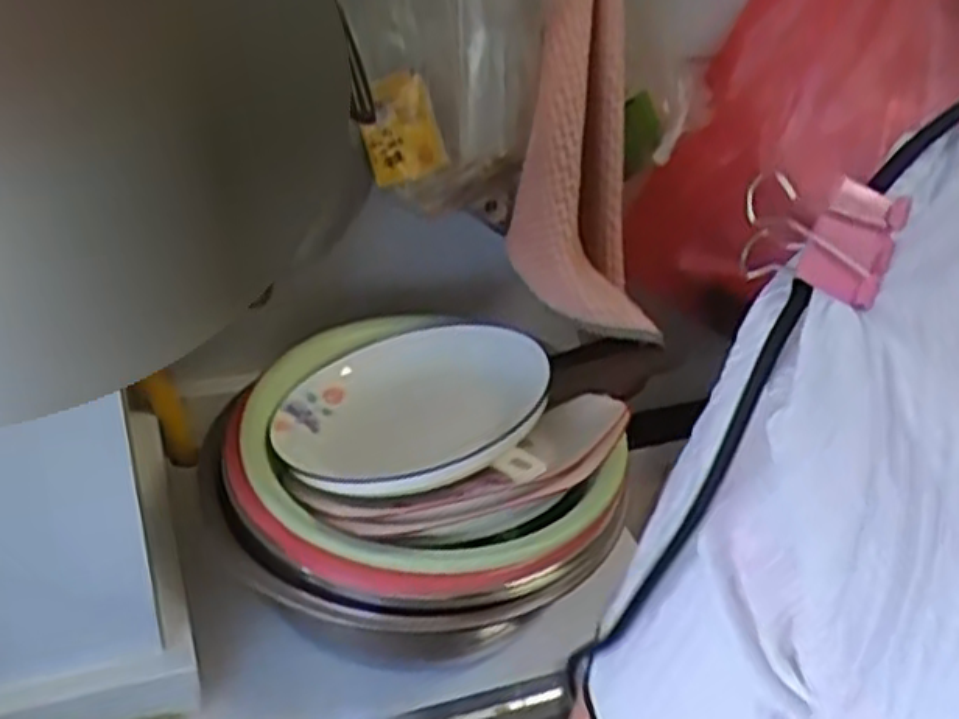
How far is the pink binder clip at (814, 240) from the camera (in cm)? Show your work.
Endpoints: (745, 207), (894, 250)
Actual size ≈ 4.0 cm
Apparent size = √((894 - 745)² + (250 - 207)²) = 155 px
Focal length ≈ 990 px
Distance from the camera = focal length · actual size / apparent size = 990 · 4.0 / 155 = 25.5 cm
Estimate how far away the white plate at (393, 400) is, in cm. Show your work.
Endpoints: (273, 451), (548, 360)
Actual size ≈ 18.7 cm
Apparent size = √((548 - 273)² + (451 - 360)²) = 290 px
Distance from the camera = focal length · actual size / apparent size = 990 · 18.7 / 290 = 63.8 cm
